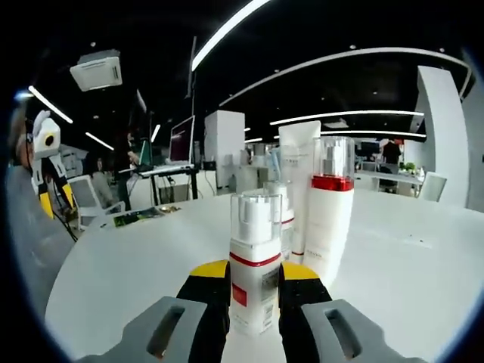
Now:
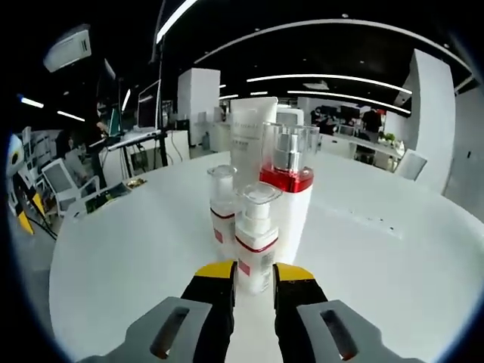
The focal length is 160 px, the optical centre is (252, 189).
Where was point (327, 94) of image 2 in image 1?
[347, 132]
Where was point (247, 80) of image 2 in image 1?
[270, 123]
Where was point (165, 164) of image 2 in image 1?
[196, 198]
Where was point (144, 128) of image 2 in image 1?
[177, 161]
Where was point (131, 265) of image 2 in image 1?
[165, 276]
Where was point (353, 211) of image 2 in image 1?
[383, 232]
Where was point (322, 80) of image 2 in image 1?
[341, 118]
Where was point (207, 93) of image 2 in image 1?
[233, 136]
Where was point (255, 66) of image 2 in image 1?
[278, 109]
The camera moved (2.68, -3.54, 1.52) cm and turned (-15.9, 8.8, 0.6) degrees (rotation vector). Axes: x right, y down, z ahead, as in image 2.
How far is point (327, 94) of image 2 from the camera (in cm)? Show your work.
In image 1: (347, 132)
Lens distortion: too large to triangulate
Depth ≈ 452.3 cm
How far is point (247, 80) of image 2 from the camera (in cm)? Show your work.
In image 1: (270, 123)
Lens distortion: too large to triangulate
Depth ≈ 468.4 cm
